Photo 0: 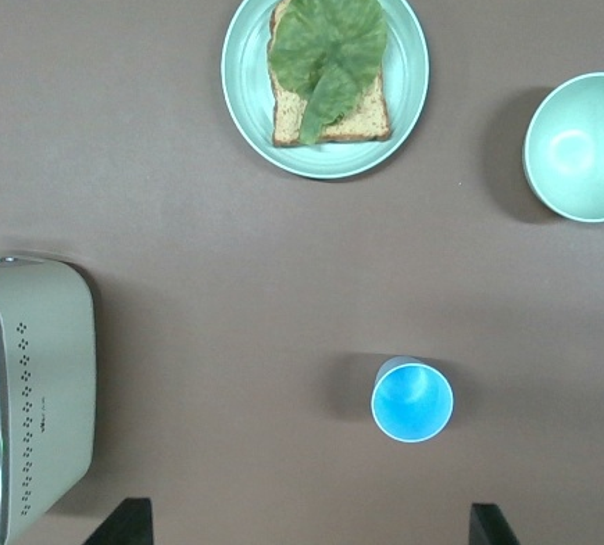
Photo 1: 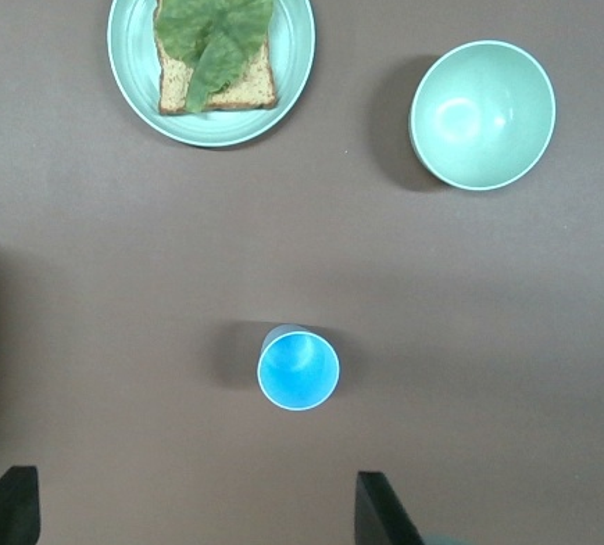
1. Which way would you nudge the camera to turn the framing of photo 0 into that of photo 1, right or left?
right
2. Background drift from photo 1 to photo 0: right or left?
right
